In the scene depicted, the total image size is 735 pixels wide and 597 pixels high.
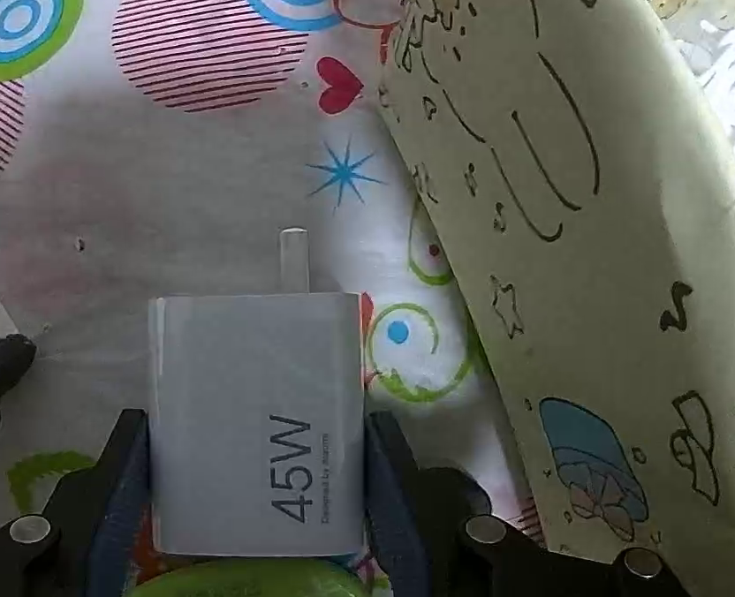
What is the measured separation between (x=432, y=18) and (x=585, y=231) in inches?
1.82

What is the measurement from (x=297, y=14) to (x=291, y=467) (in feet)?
0.419

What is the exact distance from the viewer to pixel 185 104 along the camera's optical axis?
0.140 m

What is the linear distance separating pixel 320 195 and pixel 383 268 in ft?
0.083

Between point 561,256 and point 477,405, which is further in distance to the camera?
point 477,405

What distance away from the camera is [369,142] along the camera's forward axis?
0.145 meters

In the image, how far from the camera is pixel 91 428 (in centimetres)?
12.5

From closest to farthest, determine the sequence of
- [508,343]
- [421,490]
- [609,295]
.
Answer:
[609,295], [421,490], [508,343]

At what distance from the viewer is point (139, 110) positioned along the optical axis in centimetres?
13.8

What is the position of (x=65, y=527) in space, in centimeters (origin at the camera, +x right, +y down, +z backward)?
(-4.5, 3.6, -7.0)

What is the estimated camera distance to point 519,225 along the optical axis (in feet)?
0.293

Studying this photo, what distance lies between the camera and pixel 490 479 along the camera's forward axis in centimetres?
13.7

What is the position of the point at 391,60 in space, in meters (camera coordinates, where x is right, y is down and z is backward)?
(0.007, -0.054, -0.117)

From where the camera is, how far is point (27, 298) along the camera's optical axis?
0.127 metres

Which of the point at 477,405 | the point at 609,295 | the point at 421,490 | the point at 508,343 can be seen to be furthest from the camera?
the point at 477,405

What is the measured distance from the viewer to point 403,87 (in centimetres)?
11.4

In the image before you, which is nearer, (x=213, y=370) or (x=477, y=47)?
(x=477, y=47)

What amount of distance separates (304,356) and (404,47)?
67 mm

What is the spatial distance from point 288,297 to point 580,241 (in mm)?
62

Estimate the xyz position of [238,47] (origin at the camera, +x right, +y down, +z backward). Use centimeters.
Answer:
(-3.5, -7.4, -14.4)

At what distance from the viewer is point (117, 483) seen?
0.083 metres

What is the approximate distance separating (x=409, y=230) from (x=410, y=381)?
39mm
